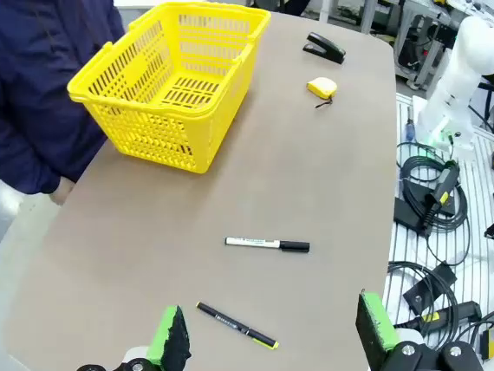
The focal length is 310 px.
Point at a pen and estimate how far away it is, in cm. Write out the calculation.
Pixel: (237, 325)
Opposite edges: (197, 305), (277, 347)
Span in pixels = sqrt((277 - 197)^2 + (347 - 305)^2) = 90 px
Real span ≈ 13.3 cm
Distance from the camera = focal length * real span / span in pixels = 310 * 13.3 / 90 = 45.8 cm
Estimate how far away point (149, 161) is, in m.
0.586
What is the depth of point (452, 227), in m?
0.684
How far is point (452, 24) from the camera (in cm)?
153.3
